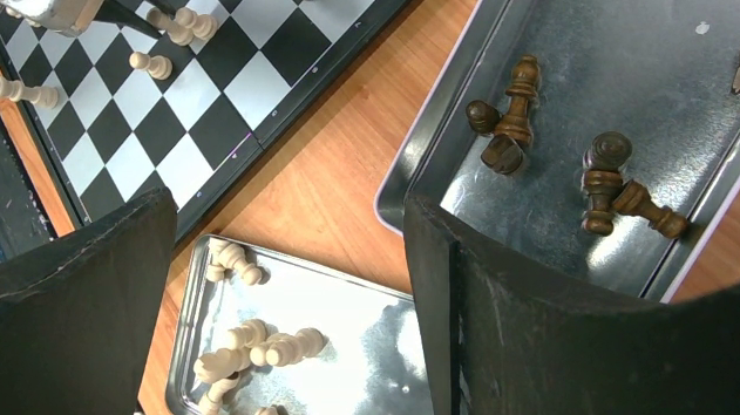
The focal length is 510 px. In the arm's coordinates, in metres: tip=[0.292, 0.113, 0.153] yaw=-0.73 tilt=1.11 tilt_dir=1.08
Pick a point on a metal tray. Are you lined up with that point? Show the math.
Metal tray: at (358, 386)
Going straight down, the gripper lands at: (381, 212)
Gap right in the picture ≈ -0.033 m
Gap up in the picture ≈ -0.092 m
Picture right, in the arm's axes = (cos(yaw), sin(yaw)) = (cos(-0.73), sin(-0.73)) = (0.745, -0.667)
Picture up, in the arm's axes = (-sin(yaw), cos(yaw)) = (0.667, 0.745)
Move = gap right × picture right + gap up × picture up = -0.033 × (0.745, -0.667) + (-0.092) × (0.667, 0.745) = (-0.086, -0.047) m
New position = tip + move = (0.292, 0.113) + (-0.086, -0.047) = (0.206, 0.066) m
Distance to move = √((-0.086)² + (-0.047)²) = 0.098 m
Lined up (within 0.02 m)? 0.098 ≥ 0.02, so no
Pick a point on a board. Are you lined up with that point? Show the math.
Board: at (137, 133)
Going straight down, the gripper lands at: (381, 212)
Gap right in the picture ≈ -0.186 m
Gap up in the picture ≈ 0.061 m
Picture right, in the arm's axes = (cos(yaw), sin(yaw)) = (cos(-0.73), sin(-0.73)) = (0.745, -0.667)
Picture up, in the arm's axes = (-sin(yaw), cos(yaw)) = (0.667, 0.745)
Move = gap right × picture right + gap up × picture up = -0.186 × (0.745, -0.667) + 0.061 × (0.667, 0.745) = (-0.098, 0.170) m
New position = tip + move = (0.292, 0.113) + (-0.098, 0.170) = (0.194, 0.283) m
Distance to move = √((-0.098)² + 0.170²) = 0.196 m
Lined up (within 0.02 m)? 0.196 ≥ 0.02, so no
